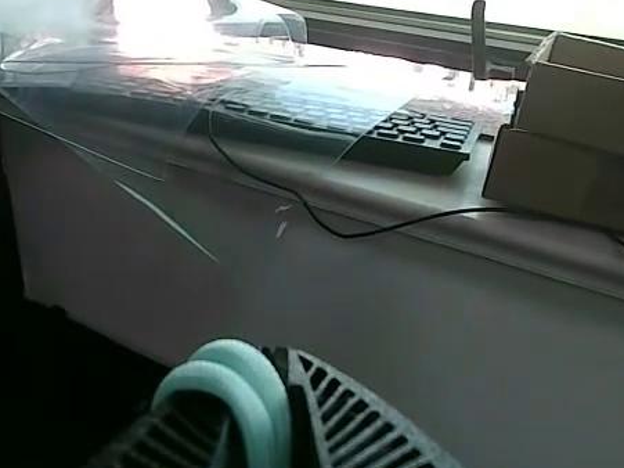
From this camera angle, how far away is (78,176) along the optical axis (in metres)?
0.53

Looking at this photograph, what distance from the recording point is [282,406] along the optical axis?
119mm

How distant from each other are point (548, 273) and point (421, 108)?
174 mm

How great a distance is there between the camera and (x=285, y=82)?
1.615 ft

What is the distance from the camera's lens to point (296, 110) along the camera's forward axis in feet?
1.48

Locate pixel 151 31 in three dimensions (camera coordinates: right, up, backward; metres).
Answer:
(-0.129, 0.162, -0.514)

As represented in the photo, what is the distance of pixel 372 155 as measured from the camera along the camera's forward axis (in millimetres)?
412

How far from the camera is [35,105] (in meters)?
0.46

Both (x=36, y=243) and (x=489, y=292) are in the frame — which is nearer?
(x=489, y=292)

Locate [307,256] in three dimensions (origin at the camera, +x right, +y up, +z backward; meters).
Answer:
(-0.003, -0.016, -0.439)

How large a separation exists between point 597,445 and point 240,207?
11.26 inches

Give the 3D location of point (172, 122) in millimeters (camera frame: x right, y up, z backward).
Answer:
(-98, 78, -446)

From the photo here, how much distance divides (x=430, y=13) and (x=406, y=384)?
0.40 m

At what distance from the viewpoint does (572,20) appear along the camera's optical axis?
600 mm

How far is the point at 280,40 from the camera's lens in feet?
1.82

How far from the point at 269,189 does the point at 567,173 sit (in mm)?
188

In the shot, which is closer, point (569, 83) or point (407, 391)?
point (569, 83)

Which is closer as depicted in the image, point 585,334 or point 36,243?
point 585,334

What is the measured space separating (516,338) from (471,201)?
0.09 metres

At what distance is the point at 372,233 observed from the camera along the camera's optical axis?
397 millimetres

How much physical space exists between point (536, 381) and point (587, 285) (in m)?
0.08
